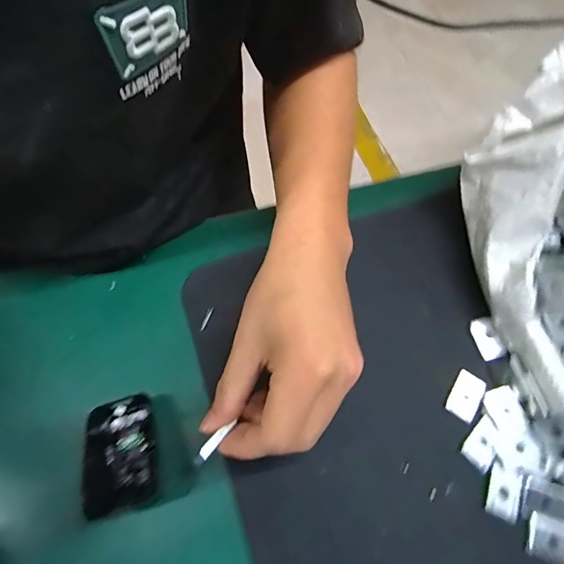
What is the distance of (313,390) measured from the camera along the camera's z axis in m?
0.180

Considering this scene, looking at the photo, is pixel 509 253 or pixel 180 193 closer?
pixel 509 253

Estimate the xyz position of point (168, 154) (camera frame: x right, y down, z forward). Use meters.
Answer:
(-0.082, -0.093, 0.273)

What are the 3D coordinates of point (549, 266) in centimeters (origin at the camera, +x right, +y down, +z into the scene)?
(19.0, -1.1, 26.7)

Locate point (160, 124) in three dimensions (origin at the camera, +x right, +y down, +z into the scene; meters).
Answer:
(-0.076, -0.099, 0.236)

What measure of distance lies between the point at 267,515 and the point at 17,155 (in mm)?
250

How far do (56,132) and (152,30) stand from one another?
69mm

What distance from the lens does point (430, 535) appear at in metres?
0.233

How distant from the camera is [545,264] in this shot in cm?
26.8

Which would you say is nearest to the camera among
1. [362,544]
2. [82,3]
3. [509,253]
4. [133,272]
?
[82,3]

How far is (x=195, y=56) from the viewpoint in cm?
21.8

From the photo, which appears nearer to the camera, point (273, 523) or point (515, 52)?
point (273, 523)

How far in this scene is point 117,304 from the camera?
31.1cm

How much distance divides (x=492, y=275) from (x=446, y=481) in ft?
0.494

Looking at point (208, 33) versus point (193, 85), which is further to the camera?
point (193, 85)

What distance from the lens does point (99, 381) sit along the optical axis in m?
0.304

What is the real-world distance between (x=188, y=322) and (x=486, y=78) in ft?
5.867

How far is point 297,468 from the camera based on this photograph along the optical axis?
0.252 meters

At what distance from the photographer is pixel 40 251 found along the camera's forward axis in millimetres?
283

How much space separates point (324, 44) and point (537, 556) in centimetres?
35.3

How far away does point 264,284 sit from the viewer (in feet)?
0.702

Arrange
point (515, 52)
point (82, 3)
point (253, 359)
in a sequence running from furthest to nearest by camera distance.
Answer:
point (515, 52), point (253, 359), point (82, 3)

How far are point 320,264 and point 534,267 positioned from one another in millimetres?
165
